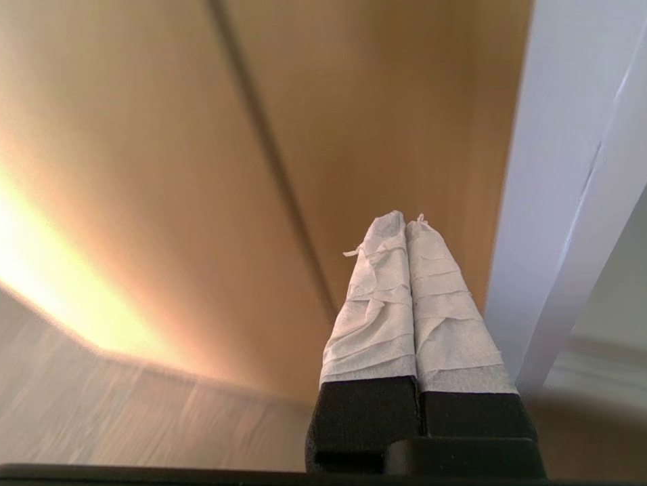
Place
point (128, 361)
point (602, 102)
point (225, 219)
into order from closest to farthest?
1. point (602, 102)
2. point (225, 219)
3. point (128, 361)

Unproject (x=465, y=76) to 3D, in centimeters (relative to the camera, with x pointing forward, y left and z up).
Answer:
(20.9, -6.9, 8.1)

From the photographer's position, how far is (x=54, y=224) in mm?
525

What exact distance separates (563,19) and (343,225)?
19.8 cm

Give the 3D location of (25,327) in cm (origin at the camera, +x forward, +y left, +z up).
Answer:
(113.1, 72.6, -20.6)

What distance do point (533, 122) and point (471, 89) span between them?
14.5 centimetres

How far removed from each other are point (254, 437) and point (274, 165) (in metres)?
0.697

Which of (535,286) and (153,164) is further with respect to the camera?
(535,286)

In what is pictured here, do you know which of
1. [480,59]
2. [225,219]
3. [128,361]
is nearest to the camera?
[480,59]

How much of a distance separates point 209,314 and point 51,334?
2.334 feet

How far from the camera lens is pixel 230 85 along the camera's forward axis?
263mm

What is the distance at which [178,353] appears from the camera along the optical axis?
33.06 inches

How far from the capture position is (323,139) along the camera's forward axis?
27.1 cm

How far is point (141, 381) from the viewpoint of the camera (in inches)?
38.40

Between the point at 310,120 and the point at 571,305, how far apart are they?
16.70 inches

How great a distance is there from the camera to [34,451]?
0.929m

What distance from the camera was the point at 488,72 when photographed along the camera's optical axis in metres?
0.203

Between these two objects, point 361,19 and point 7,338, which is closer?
point 361,19

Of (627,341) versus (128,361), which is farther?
(128,361)

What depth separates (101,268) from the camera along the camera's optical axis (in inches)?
23.50

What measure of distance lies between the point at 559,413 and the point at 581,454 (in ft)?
0.234

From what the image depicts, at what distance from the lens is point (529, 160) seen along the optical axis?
0.355 m

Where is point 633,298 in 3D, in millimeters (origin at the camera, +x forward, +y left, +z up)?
(776, -585, -105)
